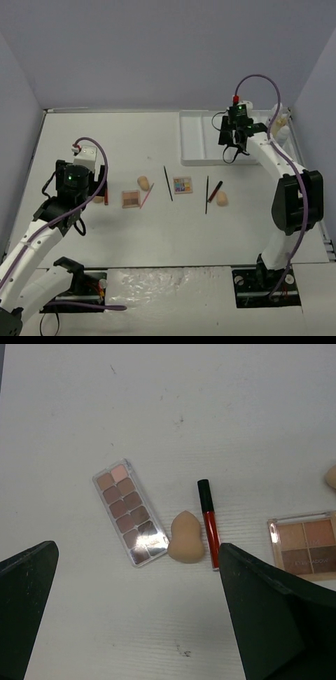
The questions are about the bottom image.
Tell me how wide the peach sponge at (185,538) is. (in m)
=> 0.033 metres
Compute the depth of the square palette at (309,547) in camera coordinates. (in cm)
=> 27.6 centimetres
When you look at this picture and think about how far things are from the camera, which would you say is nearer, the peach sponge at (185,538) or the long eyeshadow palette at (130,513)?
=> the peach sponge
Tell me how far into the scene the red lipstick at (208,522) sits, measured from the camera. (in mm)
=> 303 millimetres
